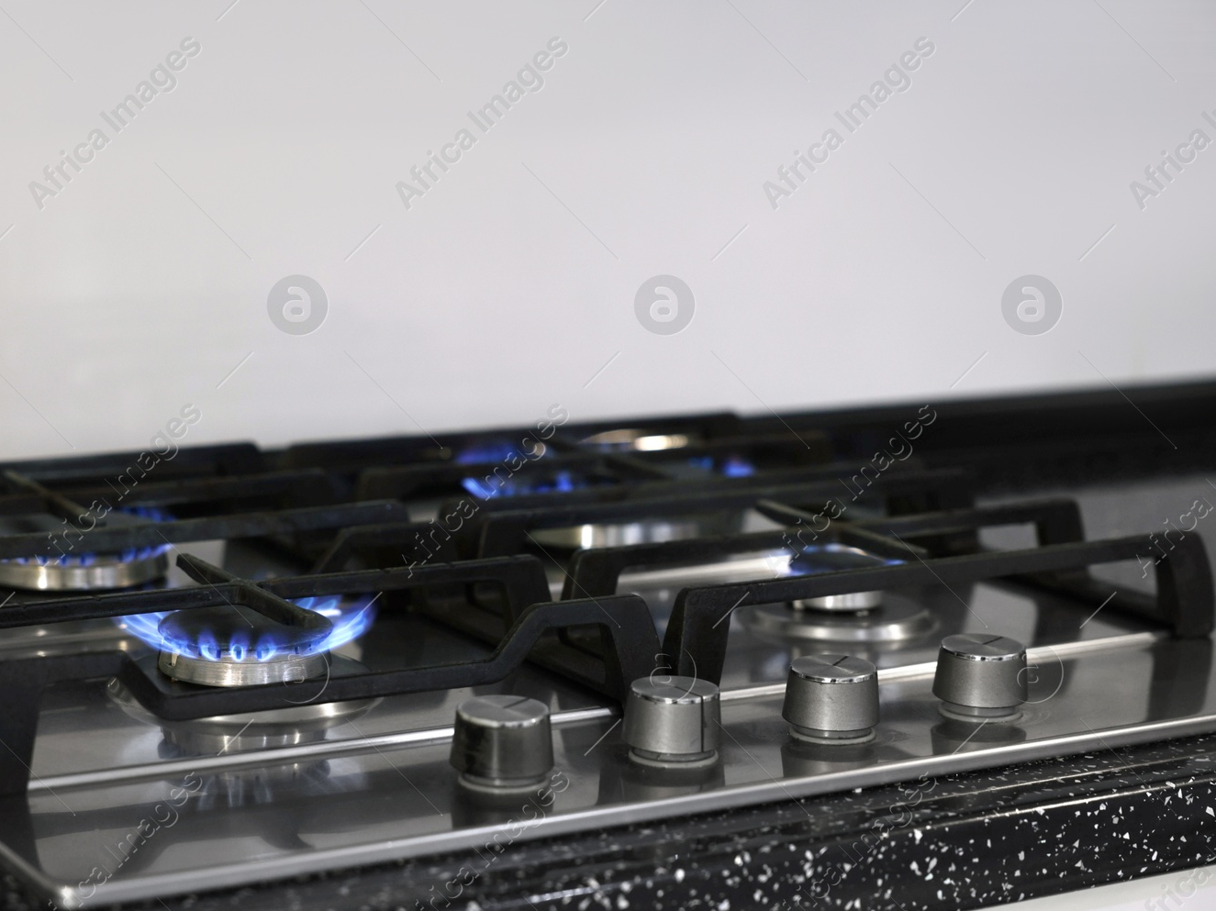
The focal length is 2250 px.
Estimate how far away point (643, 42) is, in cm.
144.0
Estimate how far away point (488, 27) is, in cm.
139.5
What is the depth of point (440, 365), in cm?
144.1
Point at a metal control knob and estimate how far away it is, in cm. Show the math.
Pixel: (673, 721)
Endpoints: (625, 719), (720, 724)
Size in pixels = √((720 - 625)² + (724 - 719)²) = 95 px
Actual size ≈ 3.9 cm
Distance = focal length · actual size / size in pixels = 2250 · 3.9 / 95 = 92.4 cm
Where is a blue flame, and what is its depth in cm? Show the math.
Pixel: (266, 648)
Endpoints: (119, 627), (375, 618)
Size in pixels = √((375 - 119)² + (627 - 618)²) = 256 px
Actual size ≈ 11.6 cm
Distance = focal length · actual size / size in pixels = 2250 · 11.6 / 256 = 102.0 cm
